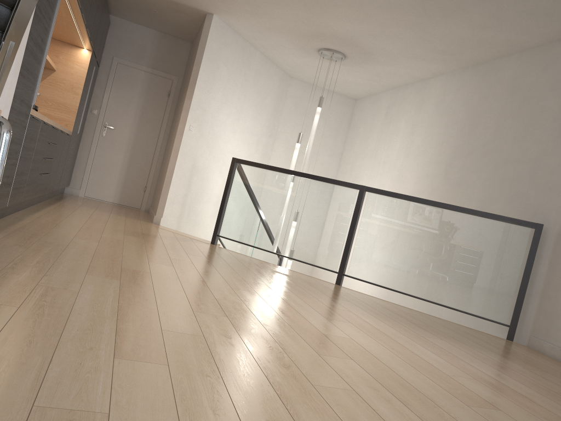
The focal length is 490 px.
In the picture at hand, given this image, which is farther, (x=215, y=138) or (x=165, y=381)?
(x=215, y=138)

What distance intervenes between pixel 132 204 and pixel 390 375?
237 inches

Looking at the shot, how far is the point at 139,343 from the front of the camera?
5.83 feet

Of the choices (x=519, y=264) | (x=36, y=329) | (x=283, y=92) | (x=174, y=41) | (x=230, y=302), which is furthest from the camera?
(x=283, y=92)

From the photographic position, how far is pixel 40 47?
3.34 m

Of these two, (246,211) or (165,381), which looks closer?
(165,381)

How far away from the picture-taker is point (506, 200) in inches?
180

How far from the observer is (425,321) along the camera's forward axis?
3916mm

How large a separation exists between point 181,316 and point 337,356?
0.75 meters

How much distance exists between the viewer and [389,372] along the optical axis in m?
2.23

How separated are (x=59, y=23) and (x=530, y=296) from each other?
5216mm

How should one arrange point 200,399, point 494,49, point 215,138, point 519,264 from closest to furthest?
1. point 200,399
2. point 519,264
3. point 494,49
4. point 215,138

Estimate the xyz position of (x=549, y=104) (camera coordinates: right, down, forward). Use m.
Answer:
(2.41, -0.95, 4.36)

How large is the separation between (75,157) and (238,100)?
8.15 feet

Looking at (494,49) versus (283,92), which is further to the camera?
(283,92)

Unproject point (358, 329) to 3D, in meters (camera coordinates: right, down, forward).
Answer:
(0.47, 0.73, 2.96)

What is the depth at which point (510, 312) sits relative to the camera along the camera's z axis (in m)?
4.22

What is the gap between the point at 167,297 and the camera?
8.41 feet

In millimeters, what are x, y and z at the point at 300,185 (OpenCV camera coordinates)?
(208, -259, 5055)

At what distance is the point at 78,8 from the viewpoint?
14.3 ft

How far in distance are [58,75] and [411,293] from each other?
480cm

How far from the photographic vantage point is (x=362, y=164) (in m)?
7.58

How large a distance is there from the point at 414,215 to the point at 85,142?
16.5 feet
